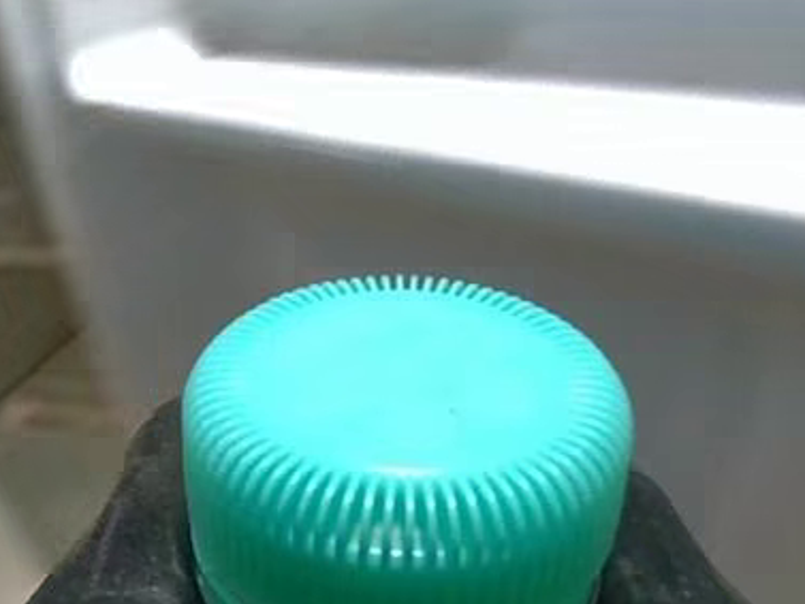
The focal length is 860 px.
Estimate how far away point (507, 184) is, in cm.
16.3
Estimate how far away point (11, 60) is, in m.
0.29
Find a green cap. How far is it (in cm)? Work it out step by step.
Location: (411, 444)
Edges: (186, 487), (624, 487)
Apparent size = 624 - 186 = 438 px
Actual size ≈ 3.2 cm
Depth = focal length * actual size / apparent size = 860 * 3.2 / 438 = 6.3 cm
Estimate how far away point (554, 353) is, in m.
0.07
